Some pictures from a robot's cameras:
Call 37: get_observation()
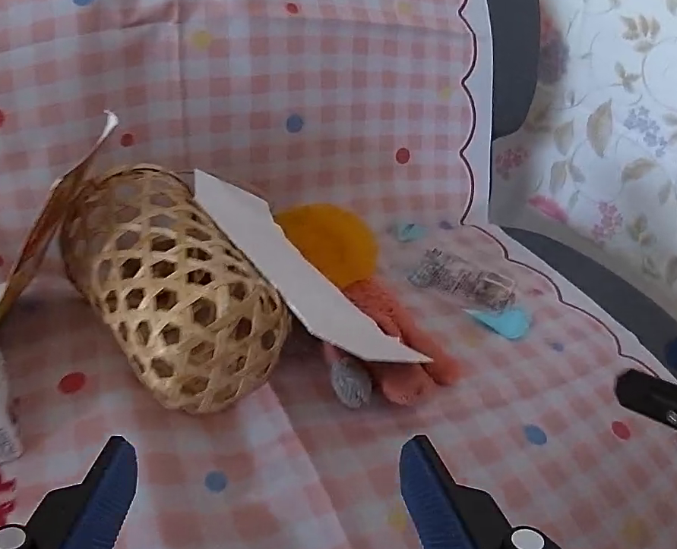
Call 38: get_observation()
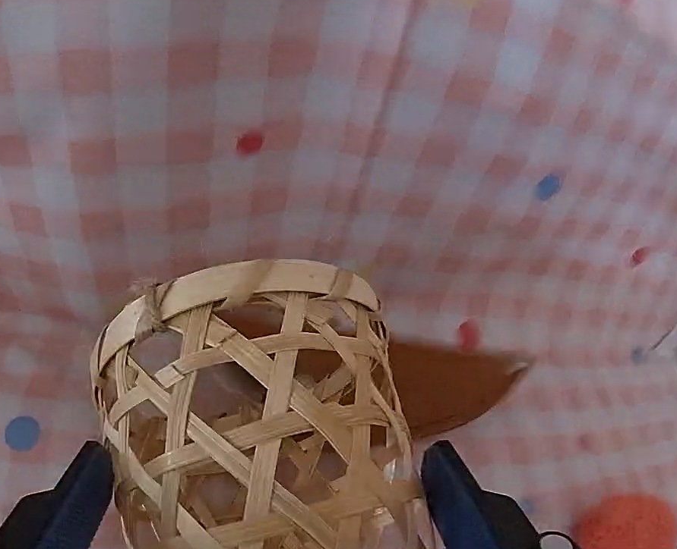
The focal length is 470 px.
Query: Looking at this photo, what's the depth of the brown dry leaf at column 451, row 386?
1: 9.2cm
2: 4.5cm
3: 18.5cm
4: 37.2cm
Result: 3
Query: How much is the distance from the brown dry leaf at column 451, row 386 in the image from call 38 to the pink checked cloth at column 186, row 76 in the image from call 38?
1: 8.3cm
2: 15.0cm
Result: 2
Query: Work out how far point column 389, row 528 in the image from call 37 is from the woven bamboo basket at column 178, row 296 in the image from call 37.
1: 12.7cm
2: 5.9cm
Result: 1
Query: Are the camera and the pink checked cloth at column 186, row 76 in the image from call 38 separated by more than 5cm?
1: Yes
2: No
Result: 1
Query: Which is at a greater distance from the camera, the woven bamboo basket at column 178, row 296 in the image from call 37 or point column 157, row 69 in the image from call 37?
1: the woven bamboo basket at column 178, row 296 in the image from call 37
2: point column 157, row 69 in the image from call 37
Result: 2
